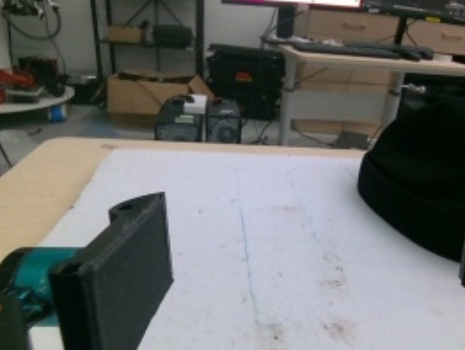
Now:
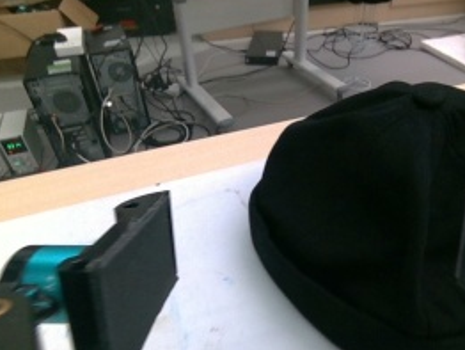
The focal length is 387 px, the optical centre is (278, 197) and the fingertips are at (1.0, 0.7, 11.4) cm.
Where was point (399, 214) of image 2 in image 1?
out of view
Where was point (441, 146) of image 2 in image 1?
out of view
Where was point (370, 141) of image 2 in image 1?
[458, 113]
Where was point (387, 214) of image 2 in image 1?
out of view
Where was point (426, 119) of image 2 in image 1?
out of view
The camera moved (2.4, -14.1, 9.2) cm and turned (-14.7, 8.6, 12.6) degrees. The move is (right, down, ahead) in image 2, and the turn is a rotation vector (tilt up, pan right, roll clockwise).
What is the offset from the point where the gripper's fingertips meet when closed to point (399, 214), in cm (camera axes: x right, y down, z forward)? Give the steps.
Match in image 1: out of view, so can't triangulate
Depth ~ 19.2 cm
Right of the camera = (x - centre x) * depth / focal length = (399 - 278) * 19.2 / 387 = 6.0 cm
Down from the camera = (y - centre y) * depth / focal length = (214 - 197) * 19.2 / 387 = 0.8 cm
Offset = (right, down, depth) - fingertips = (6.0, 0.8, 19.2) - (1.0, 0.7, 11.4) = (5.0, 0.1, 7.8) cm
Between the fingers? no
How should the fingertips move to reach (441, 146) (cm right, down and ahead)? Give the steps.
Match in image 1: out of view, so can't triangulate
Depth ~ 19.9 cm
Right of the camera = (x - centre x) * depth / focal length = (441 - 278) * 19.9 / 387 = 8.4 cm
Down from the camera = (y - centre y) * depth / focal length = (146 - 197) * 19.9 / 387 = -2.6 cm
Offset = (right, down, depth) - fingertips = (8.4, -2.6, 19.9) - (1.0, 0.7, 11.4) = (7.4, -3.3, 8.5) cm
Between the fingers? no
